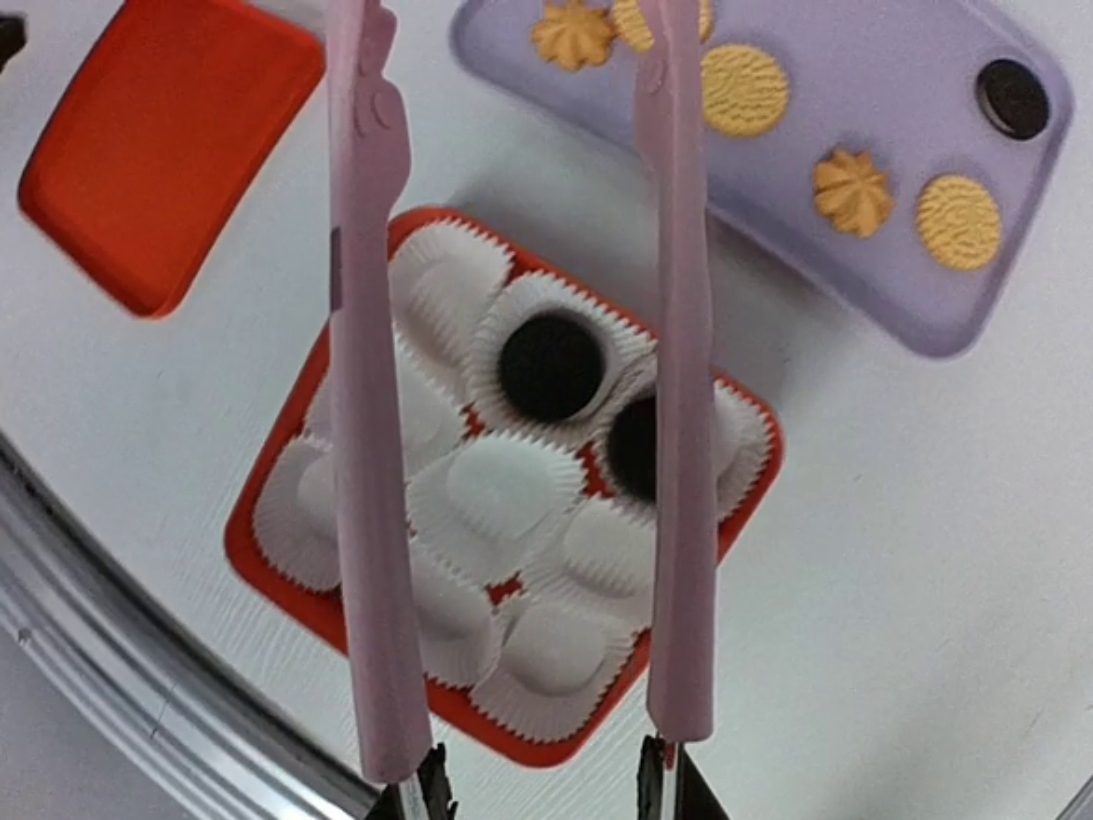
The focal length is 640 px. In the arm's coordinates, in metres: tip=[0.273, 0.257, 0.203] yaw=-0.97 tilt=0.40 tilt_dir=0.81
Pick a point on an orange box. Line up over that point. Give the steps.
Orange box: pixel (188, 92)
Spot straight below the gripper: (579, 539)
Gap right in the image: about -0.221 m
Gap up in the image: about 0.250 m
Image right, in the arm's axes = (cos(yaw), sin(yaw)) = (cos(-0.97), sin(-0.97)) = (0.565, -0.825)
Image up, in the arm's axes = (-sin(yaw), cos(yaw)) = (0.825, 0.565)
Move = gap right * image right + gap up * image up = -0.221 * (0.565, -0.825) + 0.250 * (0.825, 0.565) = (0.081, 0.324) m
New position = tip + move = (0.273, 0.257) + (0.081, 0.324) = (0.354, 0.581) m
Distance to move = sqrt(0.081^2 + 0.324^2) = 0.334 m
Lined up before moving (within 0.02 m)? 0.334 >= 0.02, so no
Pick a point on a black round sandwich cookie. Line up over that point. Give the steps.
Black round sandwich cookie: pixel (552, 364)
Spot straight below the gripper: (579, 539)
Gap right in the image: about -0.011 m
Gap up in the image: about 0.076 m
Image right, in the arm's axes = (cos(yaw), sin(yaw)) = (cos(-0.97), sin(-0.97)) = (0.565, -0.825)
Image up, in the arm's axes = (-sin(yaw), cos(yaw)) = (0.825, 0.565)
Move = gap right * image right + gap up * image up = -0.011 * (0.565, -0.825) + 0.076 * (0.825, 0.565) = (0.056, 0.052) m
New position = tip + move = (0.273, 0.257) + (0.056, 0.052) = (0.329, 0.309) m
Distance to move = sqrt(0.056^2 + 0.052^2) = 0.076 m
Lined up before moving (within 0.02 m)? 0.076 >= 0.02, so no
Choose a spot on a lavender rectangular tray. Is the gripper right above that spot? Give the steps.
Lavender rectangular tray: pixel (883, 73)
Spot straight below the gripper: (579, 539)
Gap right in the image: about 0.164 m
Gap up in the image: about 0.230 m
Image right, in the arm's axes = (cos(yaw), sin(yaw)) = (cos(-0.97), sin(-0.97)) = (0.565, -0.825)
Image up, in the arm's axes = (-sin(yaw), cos(yaw)) = (0.825, 0.565)
Move = gap right * image right + gap up * image up = 0.164 * (0.565, -0.825) + 0.230 * (0.825, 0.565) = (0.282, -0.005) m
New position = tip + move = (0.273, 0.257) + (0.282, -0.005) = (0.555, 0.252) m
Distance to move = sqrt(0.282^2 + (-0.005)^2) = 0.282 m
Lined up (within 0.02 m)? 0.282 >= 0.02, so no
